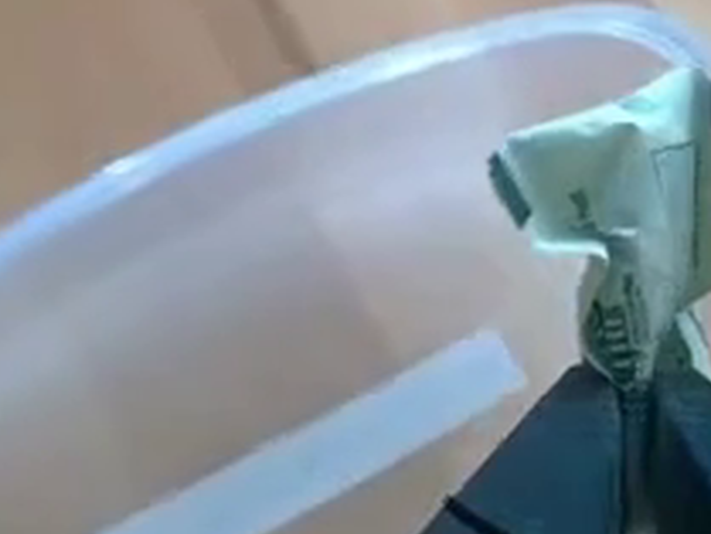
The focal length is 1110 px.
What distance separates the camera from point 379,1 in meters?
0.199

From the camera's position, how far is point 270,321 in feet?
0.591

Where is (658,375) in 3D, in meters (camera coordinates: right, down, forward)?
(0.028, 0.010, 0.101)

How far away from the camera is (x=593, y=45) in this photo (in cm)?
21.0

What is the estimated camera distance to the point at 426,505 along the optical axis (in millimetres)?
182

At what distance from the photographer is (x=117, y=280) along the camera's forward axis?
0.175m

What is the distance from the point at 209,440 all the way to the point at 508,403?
50 mm

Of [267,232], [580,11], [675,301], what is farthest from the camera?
[580,11]

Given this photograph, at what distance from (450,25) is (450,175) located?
0.095 feet

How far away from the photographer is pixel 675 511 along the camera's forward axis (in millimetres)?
92

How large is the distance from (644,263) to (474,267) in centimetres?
8.9

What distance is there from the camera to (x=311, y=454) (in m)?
0.177

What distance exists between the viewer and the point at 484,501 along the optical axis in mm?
76

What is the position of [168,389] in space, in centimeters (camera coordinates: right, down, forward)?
(-2.7, 1.8, 17.3)

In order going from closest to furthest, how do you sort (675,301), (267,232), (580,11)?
(675,301), (267,232), (580,11)

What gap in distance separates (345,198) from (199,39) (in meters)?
0.035

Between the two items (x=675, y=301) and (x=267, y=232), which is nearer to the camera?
(x=675, y=301)

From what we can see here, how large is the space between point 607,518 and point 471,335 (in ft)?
0.381

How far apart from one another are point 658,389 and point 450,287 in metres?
0.093

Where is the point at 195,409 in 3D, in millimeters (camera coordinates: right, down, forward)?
(-23, 21, 174)

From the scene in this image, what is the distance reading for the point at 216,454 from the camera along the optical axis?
17.3 cm
